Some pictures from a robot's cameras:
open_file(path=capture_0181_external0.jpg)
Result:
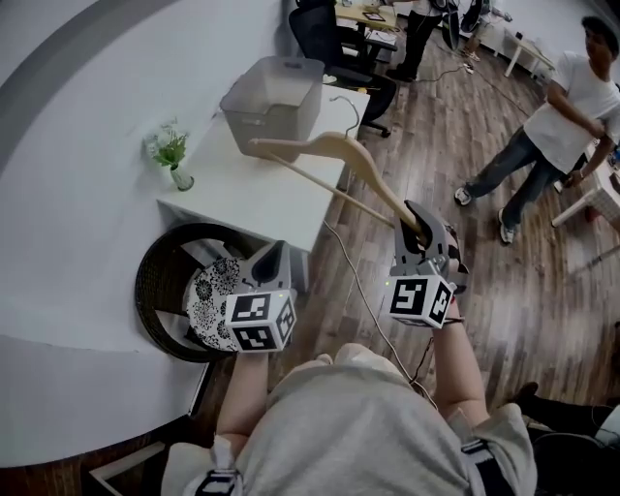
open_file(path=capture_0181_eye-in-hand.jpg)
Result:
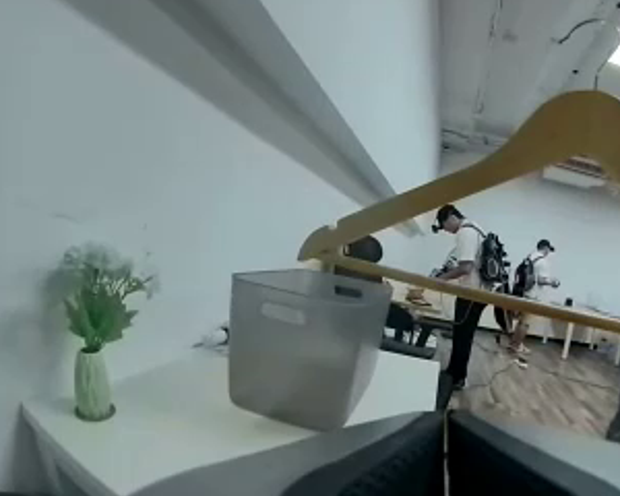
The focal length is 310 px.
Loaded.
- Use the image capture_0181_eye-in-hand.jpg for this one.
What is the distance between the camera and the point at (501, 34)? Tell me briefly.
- Its depth is about 7.3ft.
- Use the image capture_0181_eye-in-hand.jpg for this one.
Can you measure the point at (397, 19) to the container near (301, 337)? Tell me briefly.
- That's roughly 4.9ft.
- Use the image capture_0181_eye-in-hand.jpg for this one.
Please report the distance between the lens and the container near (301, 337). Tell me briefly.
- About 1.7ft from the camera.
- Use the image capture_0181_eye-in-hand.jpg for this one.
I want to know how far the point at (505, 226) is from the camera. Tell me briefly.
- I'd estimate 14.0ft.
